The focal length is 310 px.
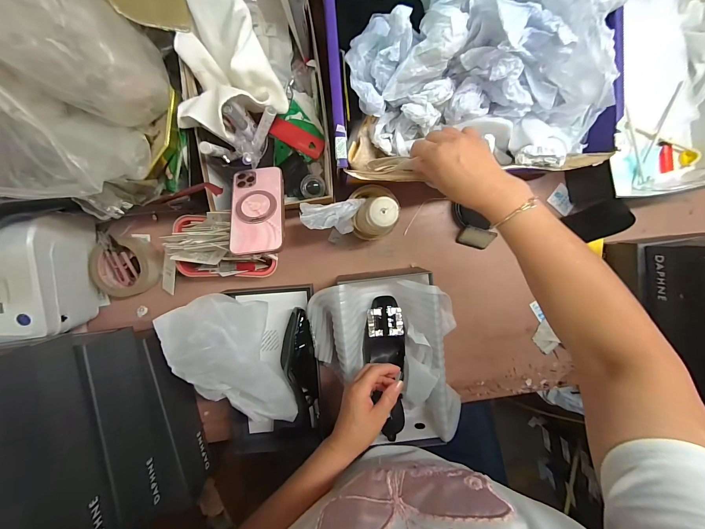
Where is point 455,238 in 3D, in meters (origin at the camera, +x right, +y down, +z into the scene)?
(0.195, -0.049, 0.581)

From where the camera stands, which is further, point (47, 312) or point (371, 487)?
point (47, 312)

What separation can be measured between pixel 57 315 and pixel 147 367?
0.153 metres

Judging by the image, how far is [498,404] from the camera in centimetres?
133.0

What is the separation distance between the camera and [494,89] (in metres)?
0.408

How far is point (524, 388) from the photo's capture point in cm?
61.6

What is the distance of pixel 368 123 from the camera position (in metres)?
0.459

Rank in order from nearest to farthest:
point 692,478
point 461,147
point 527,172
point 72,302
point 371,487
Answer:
point 692,478, point 371,487, point 461,147, point 72,302, point 527,172

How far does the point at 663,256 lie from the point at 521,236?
33.2cm

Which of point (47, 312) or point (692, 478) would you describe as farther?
point (47, 312)

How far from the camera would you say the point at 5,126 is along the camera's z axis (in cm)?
34.5

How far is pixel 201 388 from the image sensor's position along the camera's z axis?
0.493 meters

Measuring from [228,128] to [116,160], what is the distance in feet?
0.483

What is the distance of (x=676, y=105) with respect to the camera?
1.744 ft

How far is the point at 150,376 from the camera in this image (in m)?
0.483

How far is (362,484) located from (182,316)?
1.148 feet

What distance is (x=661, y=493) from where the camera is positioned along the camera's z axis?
205 mm

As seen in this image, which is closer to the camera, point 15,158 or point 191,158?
point 15,158

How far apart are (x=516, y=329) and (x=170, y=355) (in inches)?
24.15

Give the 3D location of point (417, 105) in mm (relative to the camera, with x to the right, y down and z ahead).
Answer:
(87, -211, 408)

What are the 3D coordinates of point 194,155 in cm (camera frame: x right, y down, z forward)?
(-22.8, -15.8, 44.5)

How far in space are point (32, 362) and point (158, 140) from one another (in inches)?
12.46

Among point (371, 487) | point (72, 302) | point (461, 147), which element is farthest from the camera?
point (72, 302)
